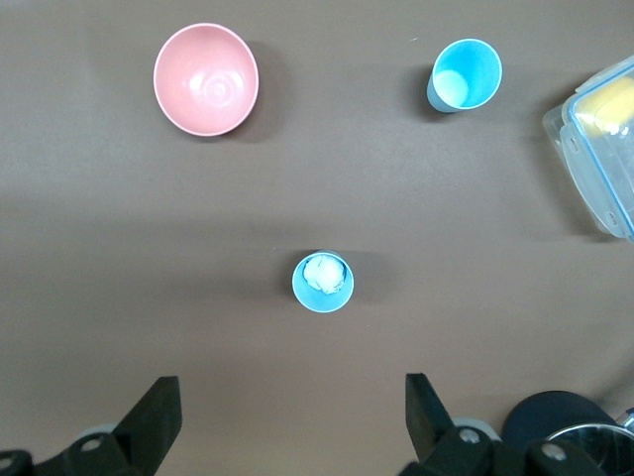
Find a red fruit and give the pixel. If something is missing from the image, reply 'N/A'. N/A
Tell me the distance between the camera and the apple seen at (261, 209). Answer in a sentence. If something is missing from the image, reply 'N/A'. N/A
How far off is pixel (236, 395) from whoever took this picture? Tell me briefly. Close to 23.3 in.
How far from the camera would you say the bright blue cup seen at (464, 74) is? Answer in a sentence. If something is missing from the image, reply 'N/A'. It's 19.3 in away.
